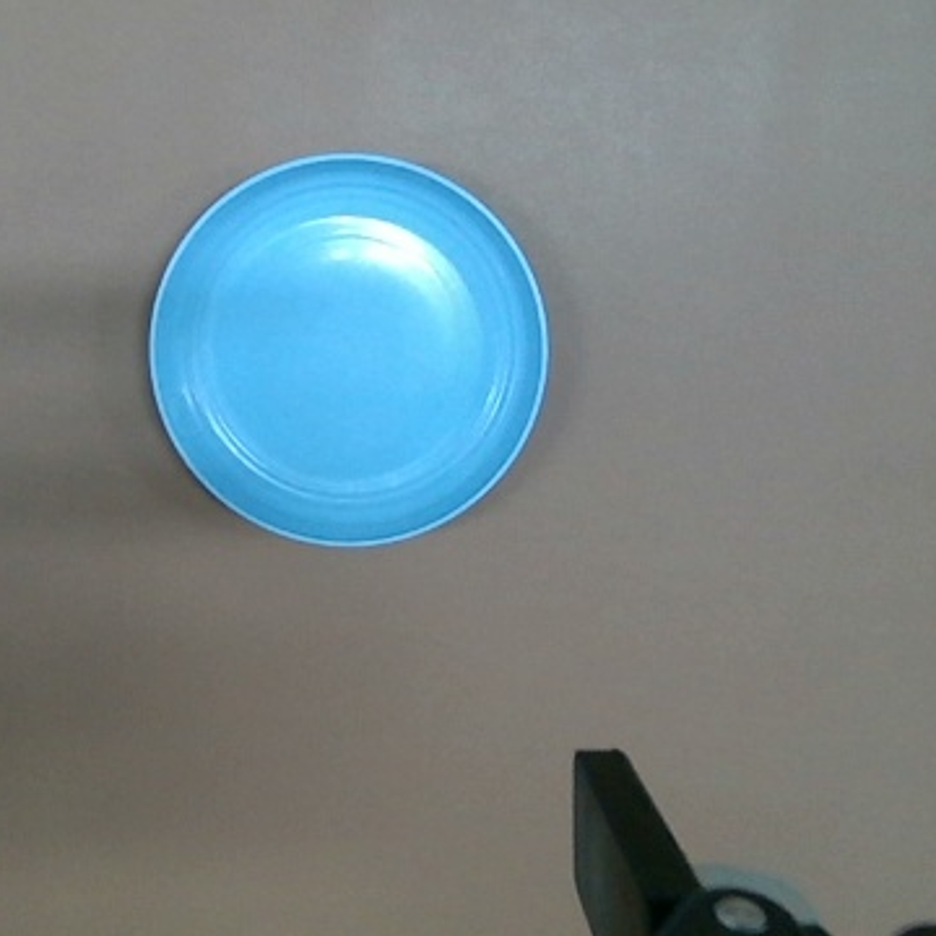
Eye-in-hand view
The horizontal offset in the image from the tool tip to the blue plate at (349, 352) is 0.6 in to the right.
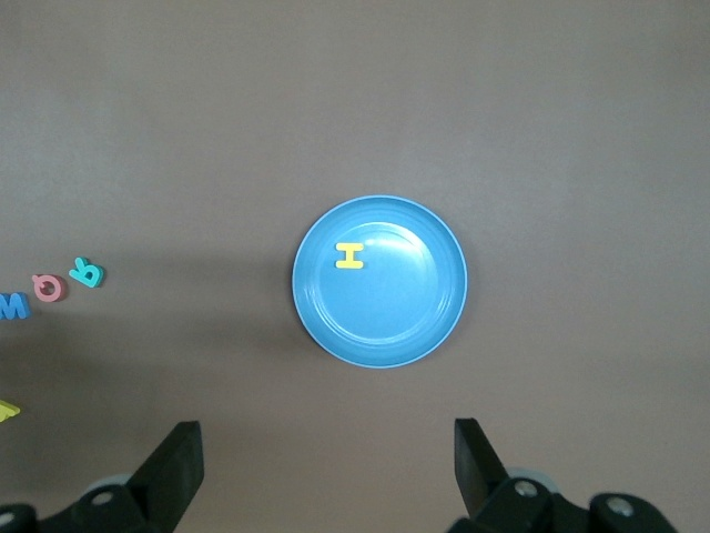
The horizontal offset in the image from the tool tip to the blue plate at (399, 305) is 2.5 in to the right.
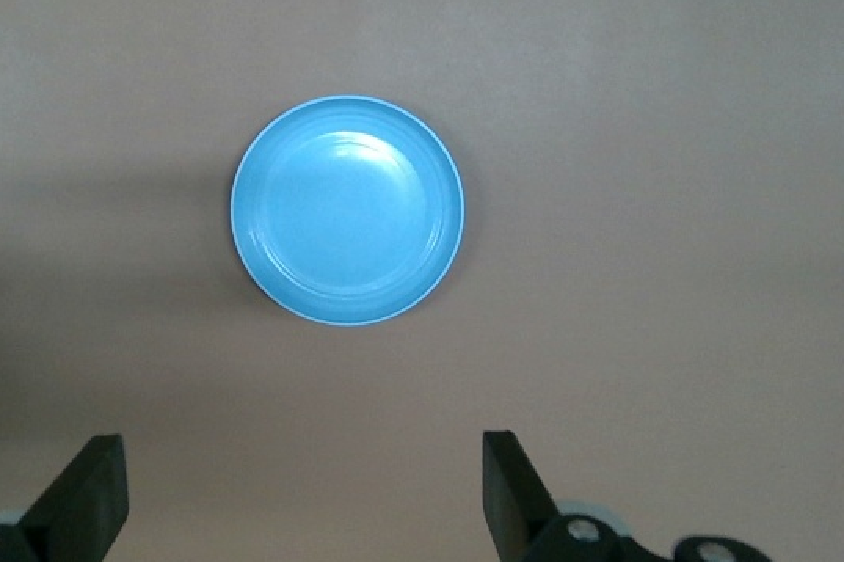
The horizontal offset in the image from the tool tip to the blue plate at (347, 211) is 0.6 in to the right.
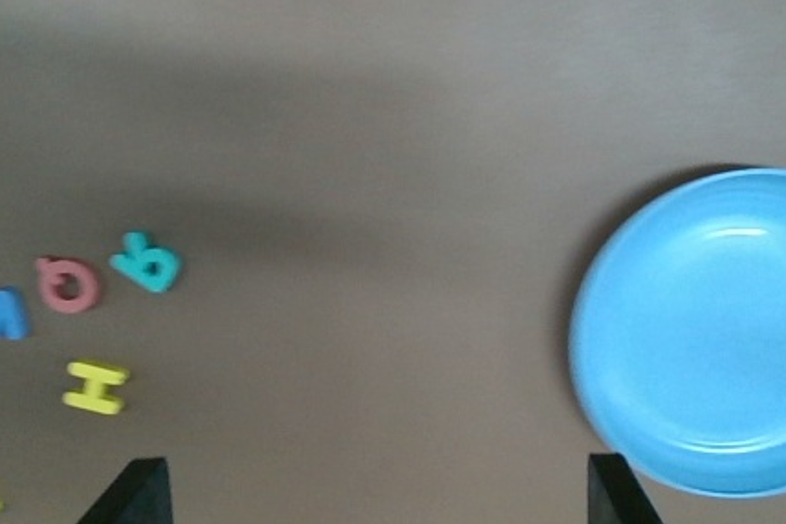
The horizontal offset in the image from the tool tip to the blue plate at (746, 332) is 8.0 in to the right.
